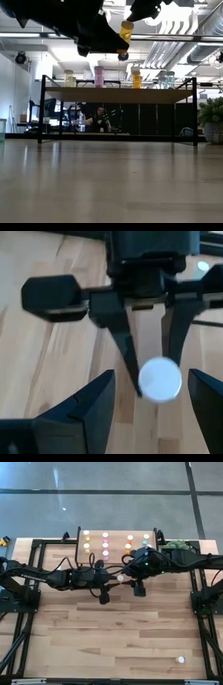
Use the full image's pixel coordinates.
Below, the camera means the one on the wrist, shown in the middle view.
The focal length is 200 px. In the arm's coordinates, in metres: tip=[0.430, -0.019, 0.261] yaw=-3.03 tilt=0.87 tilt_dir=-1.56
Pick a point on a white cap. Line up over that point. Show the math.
White cap: pixel (160, 378)
Spot straight below the gripper: (148, 388)
Offset right in the picture ≈ 0.008 m
Offset up in the picture ≈ 0.006 m
Picture right, in the arm's axes = (cos(yaw), sin(yaw)) = (cos(-3.03), sin(-3.03)) = (-0.994, -0.111)
Picture up, in the arm's axes = (-sin(yaw), cos(yaw)) = (0.111, -0.994)
Move = offset right * picture right + offset up * picture up = 0.008 * (-0.994, -0.111) + 0.006 * (0.111, -0.994) = (-0.007, -0.007) m
Target = tip + move = (0.430, -0.019) + (-0.007, -0.007) = (0.423, -0.026) m
Length of the move = sqrt((-0.007)^2 + (-0.007)^2) = 0.010 m
Lined up to begin with (within 0.02 m)? 0.010 < 0.02, so yes
